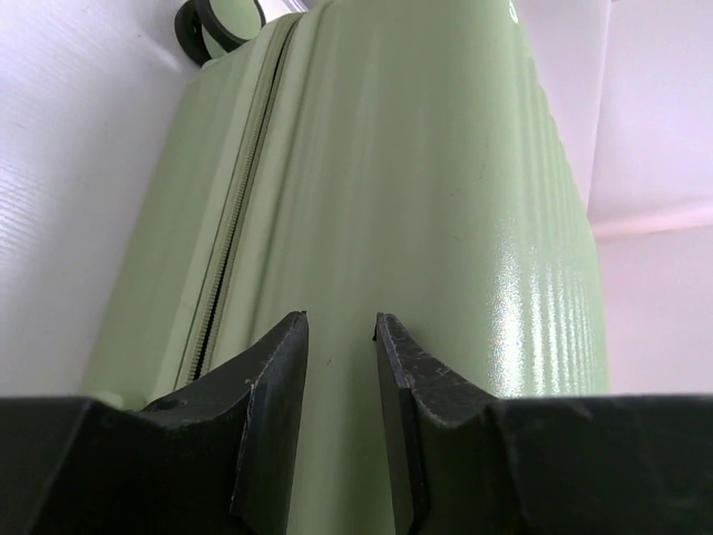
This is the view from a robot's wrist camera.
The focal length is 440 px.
Along the gripper's pointing direction, the luggage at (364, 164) lies ahead of the fingertips by 6 centimeters.
